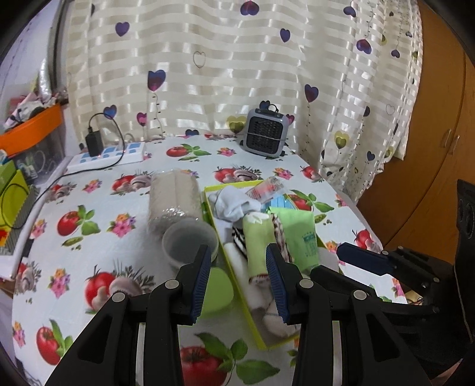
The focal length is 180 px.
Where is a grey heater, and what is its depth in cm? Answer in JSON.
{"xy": [265, 134], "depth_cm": 47.9}
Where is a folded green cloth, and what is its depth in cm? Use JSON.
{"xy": [299, 234], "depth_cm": 26.4}
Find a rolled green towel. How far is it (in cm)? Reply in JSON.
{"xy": [257, 237], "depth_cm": 23.0}
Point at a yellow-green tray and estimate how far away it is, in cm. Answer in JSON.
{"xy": [212, 207], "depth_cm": 31.2}
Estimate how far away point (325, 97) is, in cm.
47.8
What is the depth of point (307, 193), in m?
0.42
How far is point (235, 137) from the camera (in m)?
0.61
